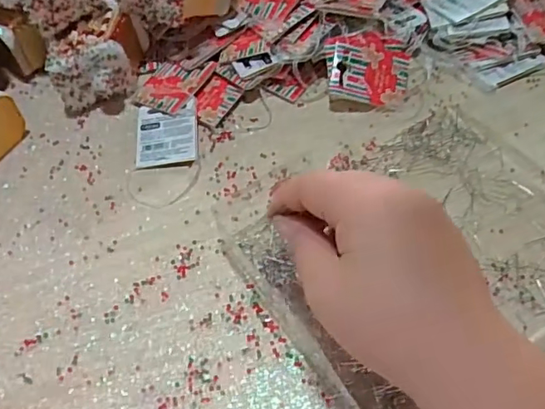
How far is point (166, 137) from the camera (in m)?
0.392
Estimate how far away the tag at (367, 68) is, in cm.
40.6
